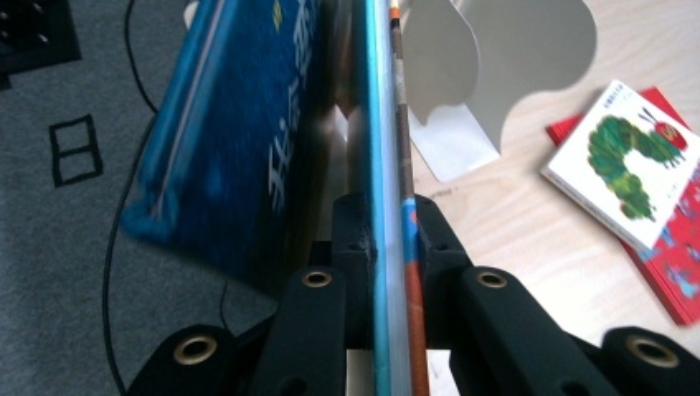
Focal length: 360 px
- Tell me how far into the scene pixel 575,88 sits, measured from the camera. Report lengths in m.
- 0.458m.
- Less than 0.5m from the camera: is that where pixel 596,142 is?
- Yes.
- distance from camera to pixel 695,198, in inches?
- 15.9in.
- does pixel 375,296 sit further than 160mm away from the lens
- No.
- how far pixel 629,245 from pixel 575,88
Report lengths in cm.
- 20.9cm.
